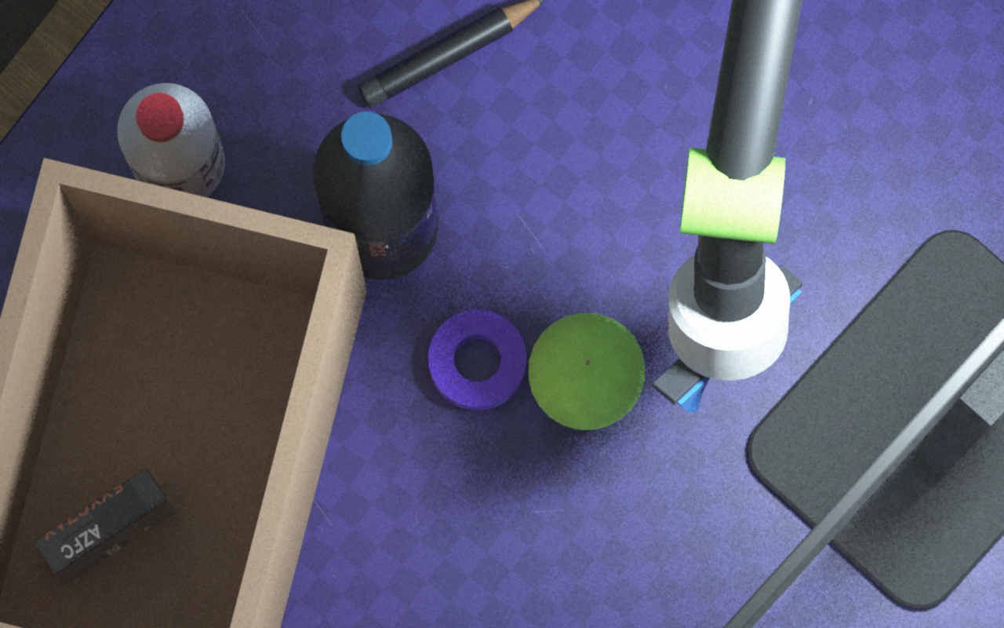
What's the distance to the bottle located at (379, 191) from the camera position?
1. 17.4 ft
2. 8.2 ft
2
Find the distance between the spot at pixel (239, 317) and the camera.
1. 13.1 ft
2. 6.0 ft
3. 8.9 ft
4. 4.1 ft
3
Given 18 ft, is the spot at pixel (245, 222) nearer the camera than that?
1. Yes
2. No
1
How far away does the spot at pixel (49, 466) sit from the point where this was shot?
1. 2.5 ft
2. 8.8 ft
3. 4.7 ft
2
